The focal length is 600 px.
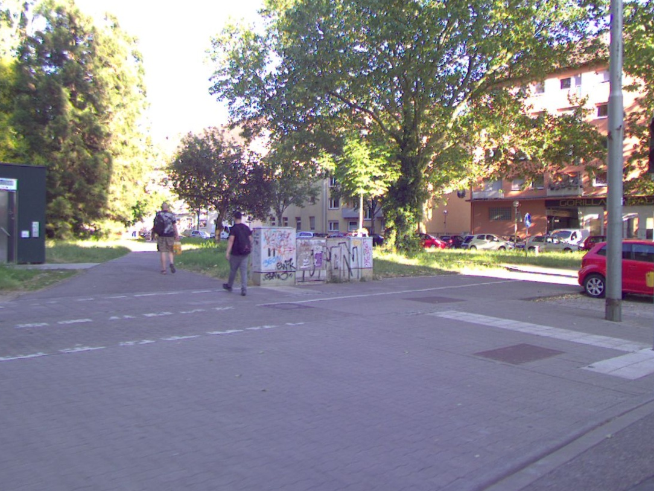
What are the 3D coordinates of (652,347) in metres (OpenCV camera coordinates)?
(4.38, 1.32, 8.41)

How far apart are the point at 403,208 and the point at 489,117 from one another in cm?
742

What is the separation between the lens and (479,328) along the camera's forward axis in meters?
9.37

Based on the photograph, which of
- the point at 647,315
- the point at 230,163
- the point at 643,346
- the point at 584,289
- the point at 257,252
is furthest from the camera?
the point at 230,163

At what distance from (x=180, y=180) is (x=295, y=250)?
35.1 m

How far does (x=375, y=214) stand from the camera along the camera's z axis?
2760 inches

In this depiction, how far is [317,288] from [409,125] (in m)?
22.4

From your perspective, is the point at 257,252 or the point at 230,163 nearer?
the point at 257,252

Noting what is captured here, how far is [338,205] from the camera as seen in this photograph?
74287 millimetres

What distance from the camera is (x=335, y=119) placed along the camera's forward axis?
4874 centimetres

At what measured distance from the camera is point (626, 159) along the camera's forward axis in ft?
36.2

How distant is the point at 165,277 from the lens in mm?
14885

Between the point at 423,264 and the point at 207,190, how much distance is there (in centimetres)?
2976

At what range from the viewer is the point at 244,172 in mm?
44926

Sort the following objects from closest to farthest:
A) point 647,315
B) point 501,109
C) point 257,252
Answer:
1. point 647,315
2. point 257,252
3. point 501,109

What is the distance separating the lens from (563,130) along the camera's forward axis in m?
36.6

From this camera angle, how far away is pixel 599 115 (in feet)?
173

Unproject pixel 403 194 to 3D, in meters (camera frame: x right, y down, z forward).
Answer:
(4.90, -3.18, 39.00)

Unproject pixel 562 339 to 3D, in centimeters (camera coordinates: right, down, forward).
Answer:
(331, 128, 871)

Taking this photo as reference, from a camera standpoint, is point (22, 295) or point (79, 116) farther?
point (79, 116)

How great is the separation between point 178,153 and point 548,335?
3844 centimetres

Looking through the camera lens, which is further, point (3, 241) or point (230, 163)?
point (230, 163)

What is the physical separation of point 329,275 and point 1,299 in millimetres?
8304
